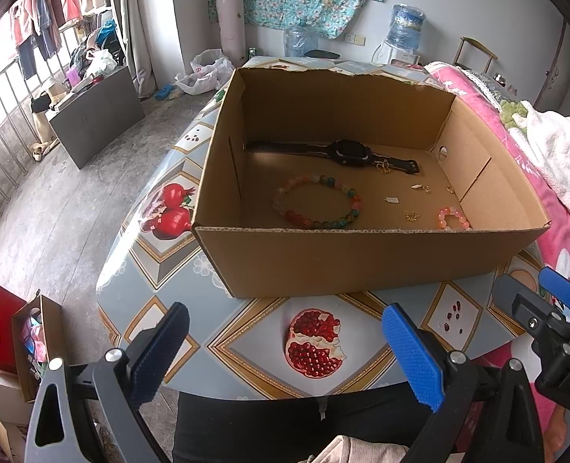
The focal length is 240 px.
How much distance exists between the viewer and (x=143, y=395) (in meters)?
0.056

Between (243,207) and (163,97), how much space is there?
5.328 ft

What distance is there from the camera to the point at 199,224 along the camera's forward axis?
11.3 cm

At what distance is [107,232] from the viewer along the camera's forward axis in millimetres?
779

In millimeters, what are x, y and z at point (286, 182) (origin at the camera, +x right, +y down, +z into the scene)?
(2, -56, 273)

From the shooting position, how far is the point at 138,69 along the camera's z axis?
1.166 metres

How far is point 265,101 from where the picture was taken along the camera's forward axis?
26.4 centimetres

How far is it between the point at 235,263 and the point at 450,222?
267 mm

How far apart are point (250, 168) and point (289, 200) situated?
0.071 metres

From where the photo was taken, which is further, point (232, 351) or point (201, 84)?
point (201, 84)

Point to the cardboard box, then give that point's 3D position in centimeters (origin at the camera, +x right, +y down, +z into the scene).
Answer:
(361, 258), at (4.5, 1.6, 13.6)

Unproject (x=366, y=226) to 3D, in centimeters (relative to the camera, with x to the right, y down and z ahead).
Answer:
(8.8, -0.6, 24.7)

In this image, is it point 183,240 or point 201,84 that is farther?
point 201,84

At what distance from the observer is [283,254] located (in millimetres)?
128

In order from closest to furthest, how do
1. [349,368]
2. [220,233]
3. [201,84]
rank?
[220,233], [349,368], [201,84]

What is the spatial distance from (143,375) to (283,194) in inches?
9.02

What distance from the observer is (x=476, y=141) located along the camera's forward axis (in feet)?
0.713

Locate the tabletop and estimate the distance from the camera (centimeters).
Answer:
(240, 329), 19.1 centimeters

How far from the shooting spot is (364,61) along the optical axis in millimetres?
1570
